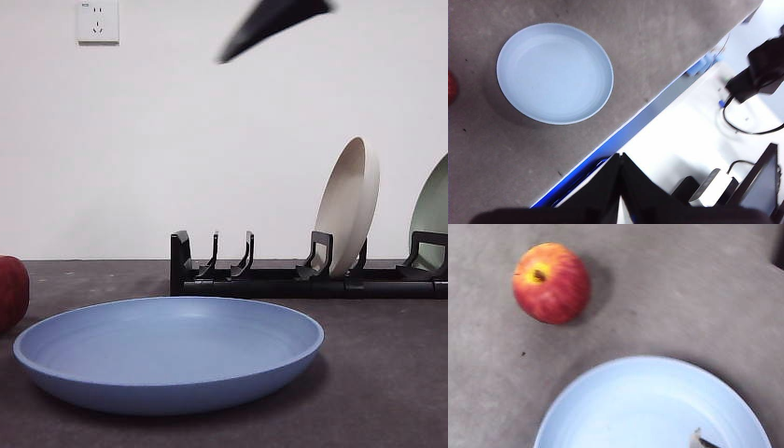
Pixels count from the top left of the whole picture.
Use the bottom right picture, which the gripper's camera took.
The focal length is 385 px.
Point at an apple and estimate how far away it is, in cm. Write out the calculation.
Location: (552, 282)
Opposite edges: (519, 262), (585, 306)
Apparent span = √((585 - 519)² + (306 - 262)²) = 79 px
True span ≈ 7.4 cm
Distance = focal length · true span / apparent span = 385 · 7.4 / 79 = 36.1 cm
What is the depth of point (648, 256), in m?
0.386
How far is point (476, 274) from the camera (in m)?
0.447
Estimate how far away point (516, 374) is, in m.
0.402
